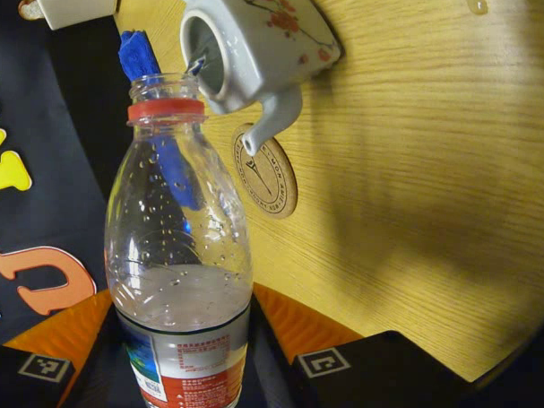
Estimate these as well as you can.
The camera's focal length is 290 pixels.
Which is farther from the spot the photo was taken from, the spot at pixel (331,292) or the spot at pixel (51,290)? The spot at pixel (51,290) is more distant.
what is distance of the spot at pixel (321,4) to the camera About 11.7 centimeters.
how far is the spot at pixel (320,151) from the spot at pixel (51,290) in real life I'd say 80.4 centimeters.
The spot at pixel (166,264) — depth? Approximately 9.2 centimeters.
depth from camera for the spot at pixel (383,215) About 17.0 centimeters from the camera.
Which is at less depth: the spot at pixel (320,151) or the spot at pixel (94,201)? The spot at pixel (320,151), by the look of it.
